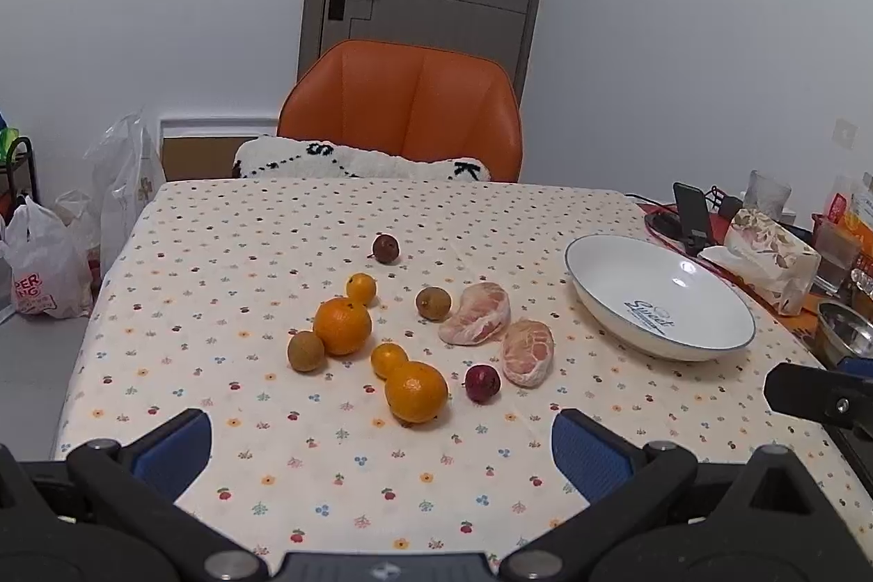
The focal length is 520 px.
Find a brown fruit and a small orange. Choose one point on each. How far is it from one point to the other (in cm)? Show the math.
Brown fruit: at (433, 301), depth ≈ 40.4 cm
Small orange: at (340, 323), depth ≈ 34.6 cm
Gap across the image ≈ 6.9 cm
Depth gap = 40.4 - 34.6 = 5.8 cm
Straight-line distance = sqrt(gap across the image^2 + depth gap^2) = sqrt(6.9^2 + 5.8^2) = 9.0 cm
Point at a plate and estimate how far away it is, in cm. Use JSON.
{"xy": [646, 294], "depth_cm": 48.3}
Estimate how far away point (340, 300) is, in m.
0.358
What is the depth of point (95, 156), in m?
1.379
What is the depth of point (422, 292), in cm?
40.9
